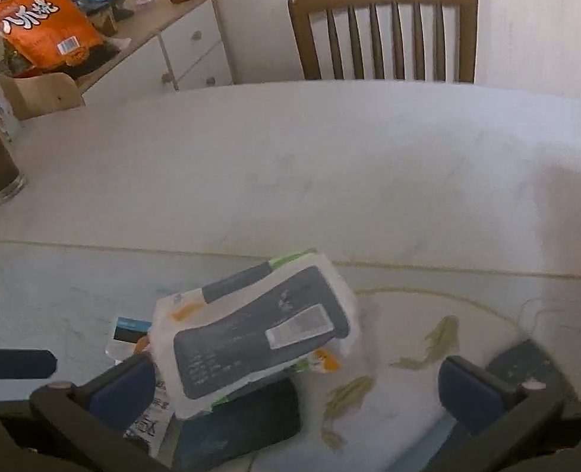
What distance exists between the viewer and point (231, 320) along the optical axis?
0.243 metres

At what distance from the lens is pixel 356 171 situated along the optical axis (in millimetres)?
399

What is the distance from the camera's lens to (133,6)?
110.6 centimetres

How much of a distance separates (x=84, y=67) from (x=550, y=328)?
80.3cm

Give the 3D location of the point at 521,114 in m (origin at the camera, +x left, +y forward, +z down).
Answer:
(-0.251, 0.425, -0.136)

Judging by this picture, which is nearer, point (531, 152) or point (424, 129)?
point (531, 152)

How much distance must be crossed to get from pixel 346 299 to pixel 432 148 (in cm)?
23.6

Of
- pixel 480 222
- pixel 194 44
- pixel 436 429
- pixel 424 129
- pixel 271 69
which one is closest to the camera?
pixel 436 429

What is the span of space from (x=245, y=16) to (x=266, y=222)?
3.170ft

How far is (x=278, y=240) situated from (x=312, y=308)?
0.129m

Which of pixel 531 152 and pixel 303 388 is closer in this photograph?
pixel 303 388

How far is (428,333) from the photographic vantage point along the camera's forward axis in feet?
0.872

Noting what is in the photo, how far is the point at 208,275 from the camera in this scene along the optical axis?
33.9 centimetres

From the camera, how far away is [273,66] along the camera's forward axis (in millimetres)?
1213

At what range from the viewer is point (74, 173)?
1.685ft

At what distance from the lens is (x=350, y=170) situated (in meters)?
0.403

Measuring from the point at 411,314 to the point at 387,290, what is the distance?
26mm

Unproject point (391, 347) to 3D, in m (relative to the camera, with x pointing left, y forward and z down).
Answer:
(-0.063, 0.265, 0.069)

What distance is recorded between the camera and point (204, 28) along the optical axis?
1.071 metres

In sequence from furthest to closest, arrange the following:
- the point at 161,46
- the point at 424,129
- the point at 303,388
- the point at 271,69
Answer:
the point at 271,69 > the point at 161,46 > the point at 424,129 > the point at 303,388

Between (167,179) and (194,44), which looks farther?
(194,44)

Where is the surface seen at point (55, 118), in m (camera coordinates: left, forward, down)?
(0.411, 0.679, -0.210)

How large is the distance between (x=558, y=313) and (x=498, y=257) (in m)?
0.063
